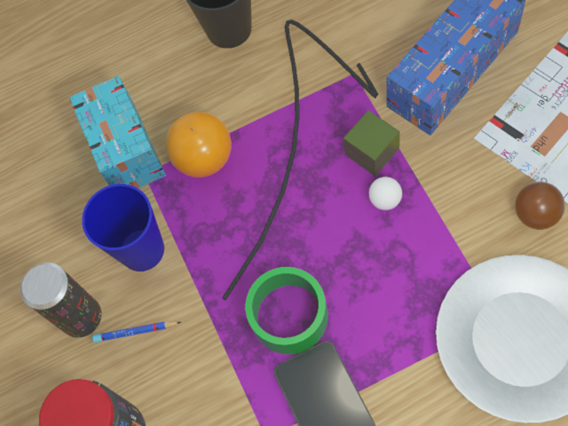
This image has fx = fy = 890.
Point <174, 142> and the block at <372, 143> sit about 0.239 m from each other.
Going straight from the cup at <122, 225> to the plate at <524, 338> covers 0.492 m.
The plate at <524, 338> has a depth from the camera of 1.015 m.
